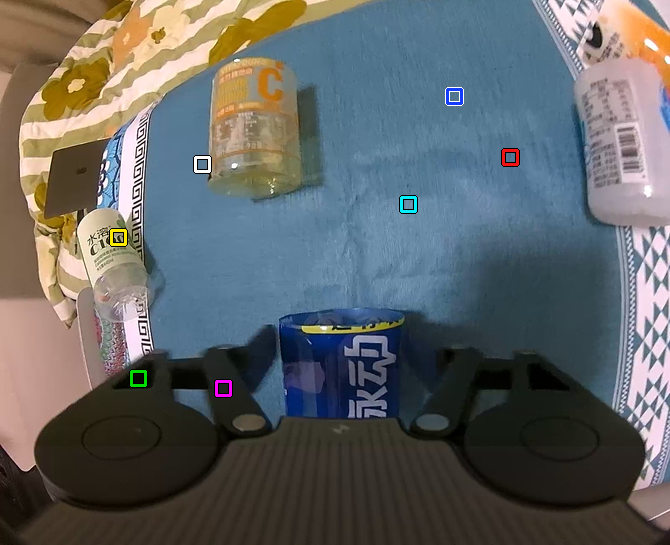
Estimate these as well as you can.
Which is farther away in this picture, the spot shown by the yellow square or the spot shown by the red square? the spot shown by the yellow square
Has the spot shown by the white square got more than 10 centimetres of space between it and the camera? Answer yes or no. yes
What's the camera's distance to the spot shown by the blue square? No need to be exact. 16 centimetres
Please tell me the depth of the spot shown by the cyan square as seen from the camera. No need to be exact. 18 centimetres
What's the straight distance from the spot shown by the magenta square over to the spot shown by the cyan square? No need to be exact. 14 centimetres
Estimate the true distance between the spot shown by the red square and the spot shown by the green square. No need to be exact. 20 centimetres
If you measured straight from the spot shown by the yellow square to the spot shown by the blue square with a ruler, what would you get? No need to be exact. 30 centimetres
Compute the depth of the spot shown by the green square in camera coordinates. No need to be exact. 7 centimetres
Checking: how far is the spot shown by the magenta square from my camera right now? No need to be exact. 7 centimetres
